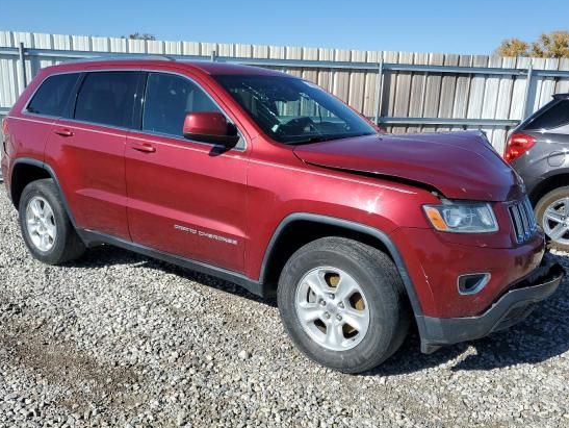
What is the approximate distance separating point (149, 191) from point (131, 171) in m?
0.23

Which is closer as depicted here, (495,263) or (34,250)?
(495,263)

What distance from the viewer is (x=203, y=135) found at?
337cm

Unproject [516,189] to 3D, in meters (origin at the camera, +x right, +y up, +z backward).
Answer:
(1.44, 0.15, -3.26)

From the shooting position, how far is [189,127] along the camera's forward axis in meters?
3.31

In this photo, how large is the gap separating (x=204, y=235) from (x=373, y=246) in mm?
1208

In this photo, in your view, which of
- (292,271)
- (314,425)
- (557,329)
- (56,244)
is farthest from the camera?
(56,244)

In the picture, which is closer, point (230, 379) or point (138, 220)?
point (230, 379)

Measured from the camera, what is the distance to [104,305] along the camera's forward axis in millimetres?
4165

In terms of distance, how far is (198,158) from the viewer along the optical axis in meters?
3.61

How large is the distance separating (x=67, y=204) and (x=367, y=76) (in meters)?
6.73

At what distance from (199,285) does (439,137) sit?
235 centimetres

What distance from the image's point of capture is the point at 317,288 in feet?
10.6

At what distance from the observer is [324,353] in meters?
3.25

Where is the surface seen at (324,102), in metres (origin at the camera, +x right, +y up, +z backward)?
(0.32, 0.90, -4.29)

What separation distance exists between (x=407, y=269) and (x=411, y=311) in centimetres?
33

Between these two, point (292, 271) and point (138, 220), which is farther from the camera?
point (138, 220)

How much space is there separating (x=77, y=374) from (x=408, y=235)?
2111 millimetres

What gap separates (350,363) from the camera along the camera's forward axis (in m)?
3.14

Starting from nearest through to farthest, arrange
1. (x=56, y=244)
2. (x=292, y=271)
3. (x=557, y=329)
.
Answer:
1. (x=292, y=271)
2. (x=557, y=329)
3. (x=56, y=244)

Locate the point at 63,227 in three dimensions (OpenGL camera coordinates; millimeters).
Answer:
(-1947, -119, -4701)

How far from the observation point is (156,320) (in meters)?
3.92

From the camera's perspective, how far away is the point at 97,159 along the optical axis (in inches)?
167
